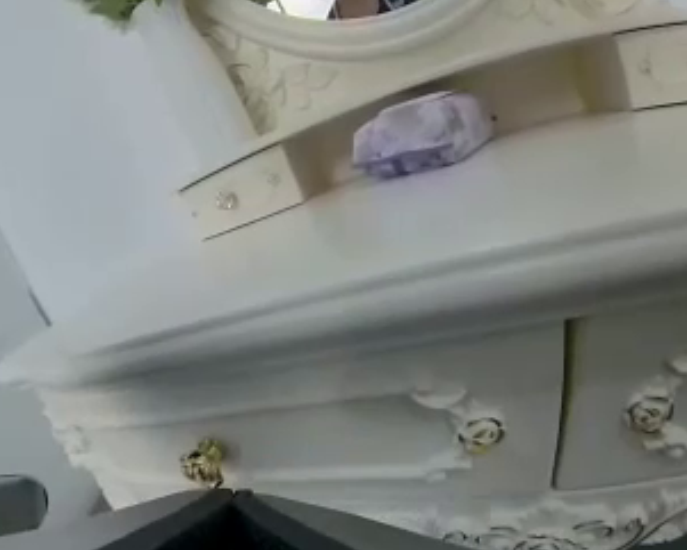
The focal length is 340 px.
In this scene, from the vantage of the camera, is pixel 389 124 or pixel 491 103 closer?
pixel 389 124

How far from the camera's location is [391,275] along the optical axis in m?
0.132

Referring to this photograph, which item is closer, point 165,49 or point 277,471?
point 277,471

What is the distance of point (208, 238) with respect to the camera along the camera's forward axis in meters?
0.453

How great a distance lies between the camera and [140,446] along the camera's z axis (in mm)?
206

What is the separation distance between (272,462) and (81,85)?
73.3 centimetres

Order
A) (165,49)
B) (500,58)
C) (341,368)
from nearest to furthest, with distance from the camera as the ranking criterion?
(341,368) < (500,58) < (165,49)

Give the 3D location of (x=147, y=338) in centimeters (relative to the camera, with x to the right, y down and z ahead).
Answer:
(-10.0, 3.2, 15.4)

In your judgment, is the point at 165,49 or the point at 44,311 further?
the point at 44,311

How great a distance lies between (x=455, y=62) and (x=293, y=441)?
0.374 meters

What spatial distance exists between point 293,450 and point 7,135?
0.987 metres

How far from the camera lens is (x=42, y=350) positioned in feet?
0.721

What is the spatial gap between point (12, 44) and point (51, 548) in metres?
0.971

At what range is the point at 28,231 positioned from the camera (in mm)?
682

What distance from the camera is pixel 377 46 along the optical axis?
421 millimetres

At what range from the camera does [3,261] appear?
0.707 meters

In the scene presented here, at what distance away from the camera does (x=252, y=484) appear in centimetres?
20.0

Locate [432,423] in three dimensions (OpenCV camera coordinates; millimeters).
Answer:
(46, 70, 162)

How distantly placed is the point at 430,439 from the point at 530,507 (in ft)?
0.246

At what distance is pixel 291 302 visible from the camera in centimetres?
14.0

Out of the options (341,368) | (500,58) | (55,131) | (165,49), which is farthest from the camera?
(55,131)

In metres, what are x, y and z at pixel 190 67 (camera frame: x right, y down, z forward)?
(-0.178, -0.275, 0.383)

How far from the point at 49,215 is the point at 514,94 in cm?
95.6
